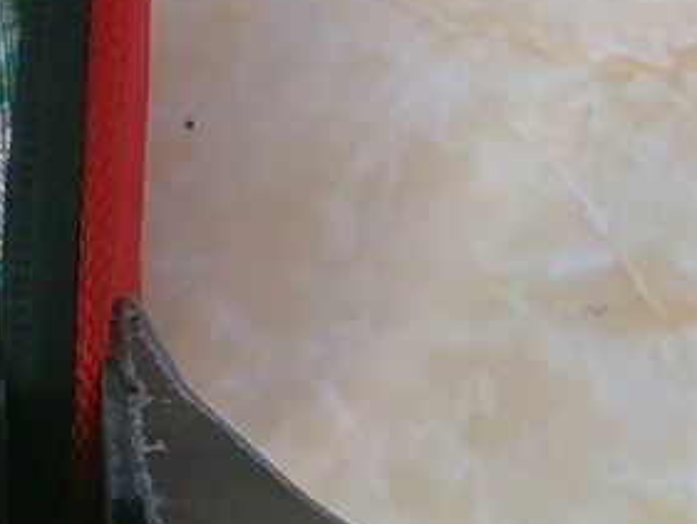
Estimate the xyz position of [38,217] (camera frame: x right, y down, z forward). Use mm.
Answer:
(-30, -4, 103)

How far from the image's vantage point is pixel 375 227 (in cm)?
42.8

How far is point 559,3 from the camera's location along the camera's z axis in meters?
0.456

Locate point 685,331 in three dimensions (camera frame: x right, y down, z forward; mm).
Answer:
(116, 23, 426)

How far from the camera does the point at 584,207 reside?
43.5 centimetres

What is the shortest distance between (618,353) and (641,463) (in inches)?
1.50

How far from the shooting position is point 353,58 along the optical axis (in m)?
0.446

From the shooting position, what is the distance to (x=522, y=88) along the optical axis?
44.6cm

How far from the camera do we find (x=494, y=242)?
1.408 feet

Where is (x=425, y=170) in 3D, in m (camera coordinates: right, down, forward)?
(0.028, -0.036, 0.435)

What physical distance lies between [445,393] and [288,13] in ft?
0.541

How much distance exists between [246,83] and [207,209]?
0.056m

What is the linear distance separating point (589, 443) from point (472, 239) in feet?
0.269

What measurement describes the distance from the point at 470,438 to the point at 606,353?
0.191 ft

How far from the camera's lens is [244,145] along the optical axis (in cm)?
43.4

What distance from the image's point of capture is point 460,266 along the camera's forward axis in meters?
0.427

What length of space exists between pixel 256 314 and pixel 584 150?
14.0 cm

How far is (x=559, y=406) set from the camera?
416 mm
